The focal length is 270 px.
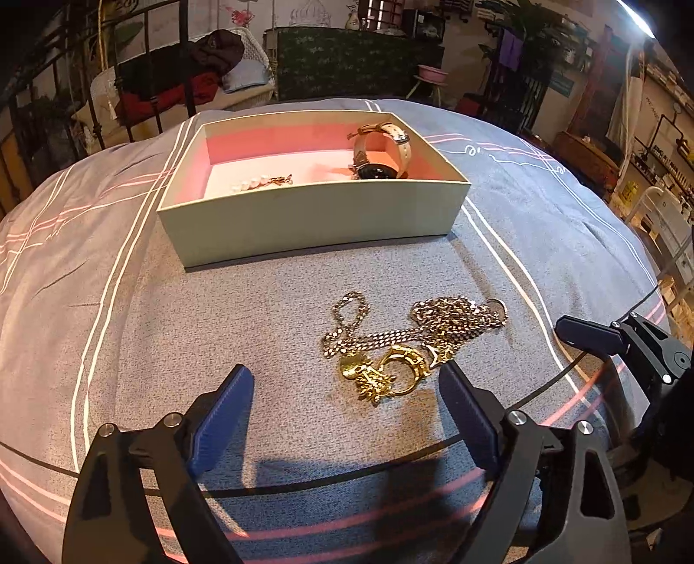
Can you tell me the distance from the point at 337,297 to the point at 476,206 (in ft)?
0.558

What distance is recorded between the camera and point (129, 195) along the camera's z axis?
22.0 centimetres

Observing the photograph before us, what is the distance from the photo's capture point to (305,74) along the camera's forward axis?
1.730 meters

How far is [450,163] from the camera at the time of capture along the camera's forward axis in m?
0.172

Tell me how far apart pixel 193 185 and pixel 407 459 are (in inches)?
9.07

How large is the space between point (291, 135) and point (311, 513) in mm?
296

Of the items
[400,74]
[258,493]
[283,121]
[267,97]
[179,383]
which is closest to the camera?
[258,493]

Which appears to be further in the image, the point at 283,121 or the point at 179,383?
the point at 283,121

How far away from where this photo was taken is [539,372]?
0.127m

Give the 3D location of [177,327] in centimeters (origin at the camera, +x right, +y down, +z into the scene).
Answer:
(-9.5, 2.0, 12.7)

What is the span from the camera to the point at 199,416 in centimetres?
6.9

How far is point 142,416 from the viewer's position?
93mm

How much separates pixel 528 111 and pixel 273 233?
9.288 feet

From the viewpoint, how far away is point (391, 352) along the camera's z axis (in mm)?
131

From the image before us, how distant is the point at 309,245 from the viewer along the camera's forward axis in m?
0.169

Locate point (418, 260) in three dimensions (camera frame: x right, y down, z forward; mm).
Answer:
(48, -21, 173)

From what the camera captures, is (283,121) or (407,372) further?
(283,121)
